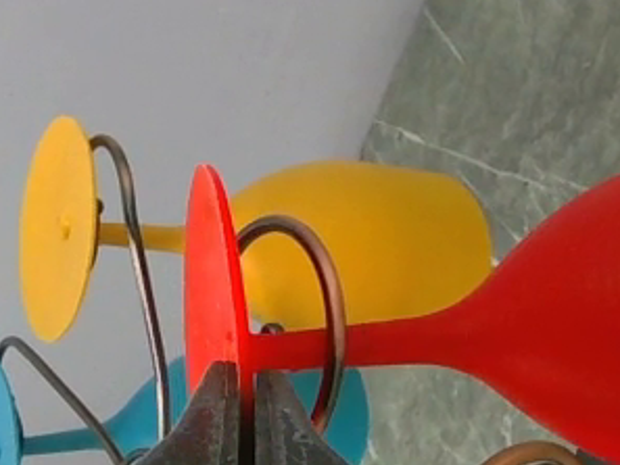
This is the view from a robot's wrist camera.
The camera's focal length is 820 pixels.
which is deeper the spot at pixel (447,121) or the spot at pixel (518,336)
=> The spot at pixel (447,121)
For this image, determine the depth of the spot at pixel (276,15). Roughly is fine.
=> 58 centimeters
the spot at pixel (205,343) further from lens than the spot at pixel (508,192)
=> No
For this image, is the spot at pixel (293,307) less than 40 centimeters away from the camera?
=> Yes
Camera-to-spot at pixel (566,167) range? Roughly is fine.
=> 52 centimeters
